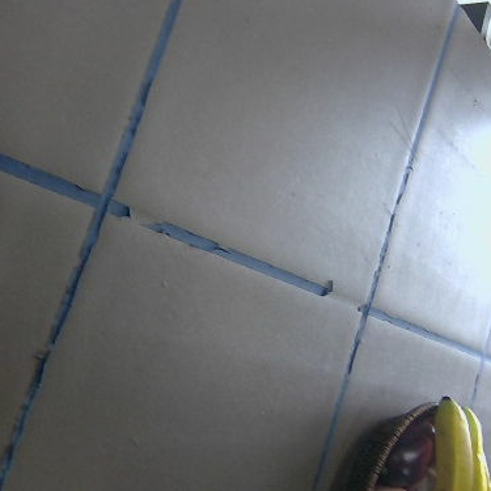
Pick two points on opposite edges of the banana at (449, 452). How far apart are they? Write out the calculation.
Real size ≈ 4.2 cm
Opposite edges: (435, 452), (472, 452)
Apparent size = 472 − 435 = 37 px
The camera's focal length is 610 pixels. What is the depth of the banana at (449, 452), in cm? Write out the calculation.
Distance = focal length × real size ÷ apparent size = 610 × 4.2 ÷ 37 = 69.2 cm
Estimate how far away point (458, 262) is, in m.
0.85
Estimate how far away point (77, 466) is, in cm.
43.6
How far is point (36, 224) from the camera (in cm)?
39.0
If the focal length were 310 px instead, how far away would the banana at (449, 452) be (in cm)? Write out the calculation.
Distance = focal length × real size ÷ apparent size = 310 × 4.2 ÷ 37 = 35.2 cm
